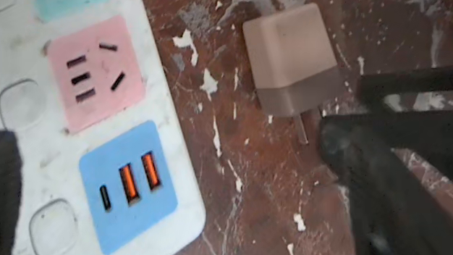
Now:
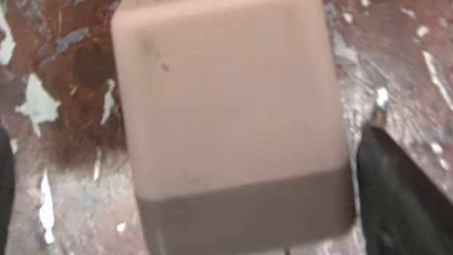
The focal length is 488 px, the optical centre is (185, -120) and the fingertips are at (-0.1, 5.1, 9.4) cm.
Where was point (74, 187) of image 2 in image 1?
[227, 123]
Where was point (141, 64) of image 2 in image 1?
[276, 34]
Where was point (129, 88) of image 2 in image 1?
[272, 45]
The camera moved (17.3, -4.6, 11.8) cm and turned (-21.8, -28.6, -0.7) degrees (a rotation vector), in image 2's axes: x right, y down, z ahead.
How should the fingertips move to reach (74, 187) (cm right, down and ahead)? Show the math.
Match in image 1: (227, 123)
Lens distortion: small
With the camera's turn undone = (227, 123) rotated by (21.8, 28.6, 0.7) degrees = (486, -59)
Disparity in x = 486 - 74 = 412 px
Pixels from centre = 486 - 185 = 301 px
Depth = (focal length · move right - pixels from centre · move ahead) / disparity = (488 · 17.3 - 301 · 11.8) / 412 = (8442.4 - 3551.8) / 412 = 4890.6 / 412 = 11.9 cm
Right of the camera ≈ -2.7 cm
Down from the camera ≈ 7.0 cm
Offset = (right, down, depth) - fingertips = (-2.7, 7.0, 11.9) - (-0.1, 5.1, 9.4) = (-2.6, 1.9, 2.5) cm
If I closed now, would that point be between the fingertips? no
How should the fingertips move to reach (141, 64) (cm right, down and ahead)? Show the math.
Match in image 1: (276, 34)
Lens distortion: small
With the camera's turn undone = (276, 34) rotated by (21.8, 28.6, 0.7) degrees = (569, -144)
Disparity in x = 569 - 141 = 428 px
Pixels from centre = 569 - 185 = 384 px
Depth = (focal length · move right - pixels from centre · move ahead) / disparity = (488 · 17.3 - 384 · 11.8) / 428 = (8442.4 - 4531.2) / 428 = 3911.2 / 428 = 9.1 cm
Right of the camera ≈ -0.8 cm
Down from the camera ≈ 3.2 cm
Offset = (right, down, depth) - fingertips = (-0.8, 3.2, 9.1) - (-0.1, 5.1, 9.4) = (-0.7, -1.9, -0.3) cm
If I closed now, would that point be between the fingertips? maybe
